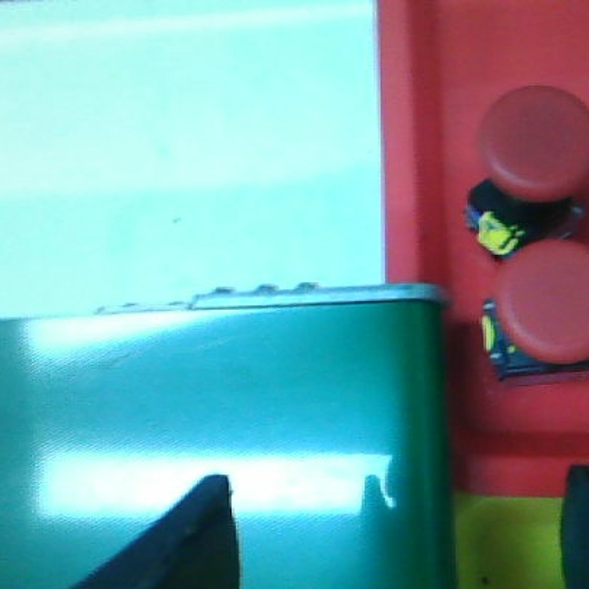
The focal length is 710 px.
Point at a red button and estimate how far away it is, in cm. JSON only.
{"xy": [540, 143], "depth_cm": 22.1}
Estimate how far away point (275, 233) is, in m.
0.31
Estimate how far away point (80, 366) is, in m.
0.23
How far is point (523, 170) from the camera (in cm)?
22.0
